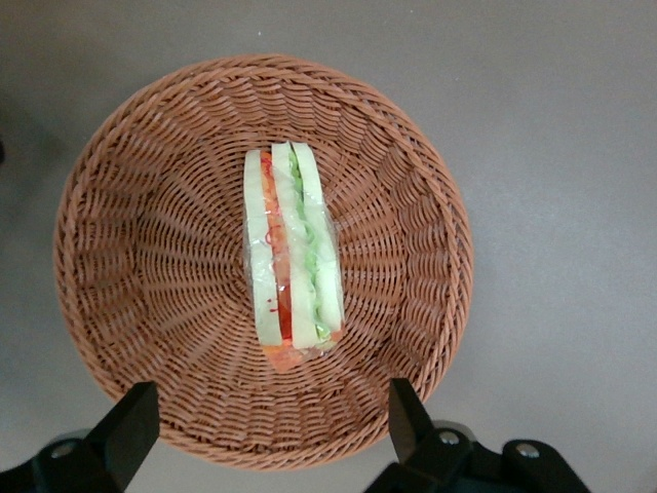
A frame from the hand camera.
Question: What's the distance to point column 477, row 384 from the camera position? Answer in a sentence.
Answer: From the viewpoint of this photo, point column 477, row 384 is 33.6 cm away.

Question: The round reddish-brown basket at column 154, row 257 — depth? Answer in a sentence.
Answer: The picture puts the round reddish-brown basket at column 154, row 257 at a depth of 31.7 cm.

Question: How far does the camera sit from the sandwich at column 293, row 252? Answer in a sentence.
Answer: The camera sees the sandwich at column 293, row 252 at a depth of 22.3 cm.

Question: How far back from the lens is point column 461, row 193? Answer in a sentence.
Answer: Point column 461, row 193 sits 31.3 cm from the camera.

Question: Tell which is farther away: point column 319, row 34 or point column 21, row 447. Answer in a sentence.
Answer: When point column 319, row 34 and point column 21, row 447 are compared by camera distance, the farther is point column 21, row 447.

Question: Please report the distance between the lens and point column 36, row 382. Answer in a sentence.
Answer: From the lens, point column 36, row 382 is about 35.3 cm away.

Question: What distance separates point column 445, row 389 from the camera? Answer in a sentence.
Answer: The depth at point column 445, row 389 is 33.8 cm.

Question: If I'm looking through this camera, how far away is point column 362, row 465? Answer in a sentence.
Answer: The depth of point column 362, row 465 is 35.1 cm.

